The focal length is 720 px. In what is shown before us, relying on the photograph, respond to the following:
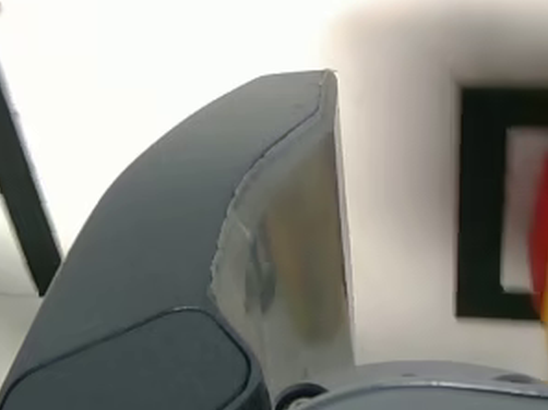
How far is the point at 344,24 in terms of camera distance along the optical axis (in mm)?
235

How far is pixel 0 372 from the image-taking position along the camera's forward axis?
0.385 m

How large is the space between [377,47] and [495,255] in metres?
0.095

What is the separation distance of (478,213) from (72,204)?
0.165 m

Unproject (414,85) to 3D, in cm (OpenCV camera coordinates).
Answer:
(4.8, -4.1, 24.1)

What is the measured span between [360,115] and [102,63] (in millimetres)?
96

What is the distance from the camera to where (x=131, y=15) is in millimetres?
252

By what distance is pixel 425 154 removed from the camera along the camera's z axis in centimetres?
25.5

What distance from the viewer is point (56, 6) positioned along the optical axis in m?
0.257

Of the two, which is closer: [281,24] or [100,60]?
[281,24]

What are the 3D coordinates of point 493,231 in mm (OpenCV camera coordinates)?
(83, 10, 267)

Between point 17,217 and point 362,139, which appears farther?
point 17,217

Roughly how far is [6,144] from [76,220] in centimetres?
4.2

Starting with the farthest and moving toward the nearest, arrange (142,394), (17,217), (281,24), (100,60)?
1. (17,217)
2. (100,60)
3. (281,24)
4. (142,394)

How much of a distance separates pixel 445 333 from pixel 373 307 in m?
0.032

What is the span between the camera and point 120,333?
0.251 ft

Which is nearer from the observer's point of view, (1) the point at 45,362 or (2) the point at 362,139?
(1) the point at 45,362

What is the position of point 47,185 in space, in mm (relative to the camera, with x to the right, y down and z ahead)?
(-93, -9, 305)

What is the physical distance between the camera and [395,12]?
0.228 m

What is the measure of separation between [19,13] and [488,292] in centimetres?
20.6

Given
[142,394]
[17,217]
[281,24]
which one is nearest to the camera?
[142,394]

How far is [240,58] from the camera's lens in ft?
0.823

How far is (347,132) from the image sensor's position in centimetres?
25.8
